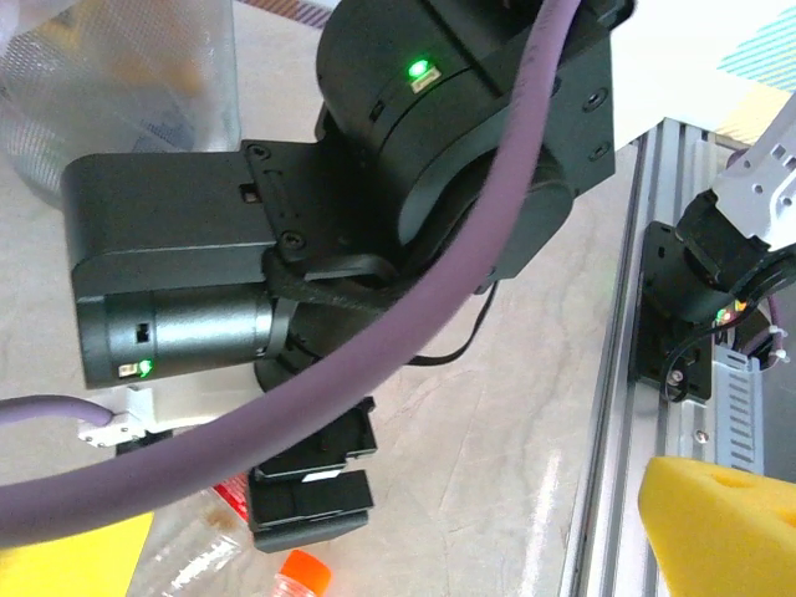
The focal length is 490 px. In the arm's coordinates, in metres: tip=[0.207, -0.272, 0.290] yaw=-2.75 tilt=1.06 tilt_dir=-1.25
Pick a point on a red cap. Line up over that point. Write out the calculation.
Red cap: pixel (305, 569)
Going straight down, the gripper lands at: (343, 590)
Offset right in the picture ≈ -0.025 m
Offset up in the picture ≈ 0.009 m
Picture right, in the arm's axes = (cos(yaw), sin(yaw)) = (cos(-2.75), sin(-2.75)) = (-0.924, -0.382)
Picture up, in the arm's axes = (-sin(yaw), cos(yaw)) = (0.382, -0.924)
Move = offset right · picture right + offset up · picture up = -0.025 · (-0.924, -0.382) + 0.009 · (0.382, -0.924) = (0.027, 0.001) m
Target = tip + move = (0.207, -0.272) + (0.027, 0.001) = (0.234, -0.271) m
Distance to move = √(0.027² + 0.001²) = 0.027 m
Lined up before the move (within 0.02 m)? 0.027 ≥ 0.02, so no
